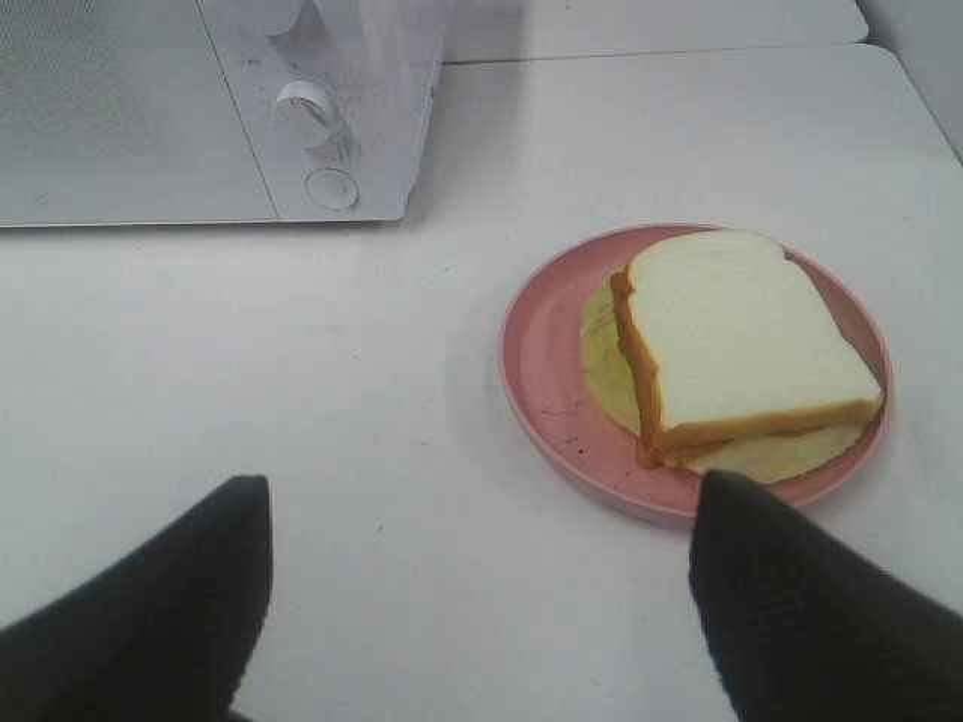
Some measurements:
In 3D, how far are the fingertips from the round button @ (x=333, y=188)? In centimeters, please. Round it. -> Right now, the round button @ (x=333, y=188) is 43 cm from the gripper tips.
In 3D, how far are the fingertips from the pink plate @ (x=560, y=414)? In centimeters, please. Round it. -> Right now, the pink plate @ (x=560, y=414) is 31 cm from the gripper tips.
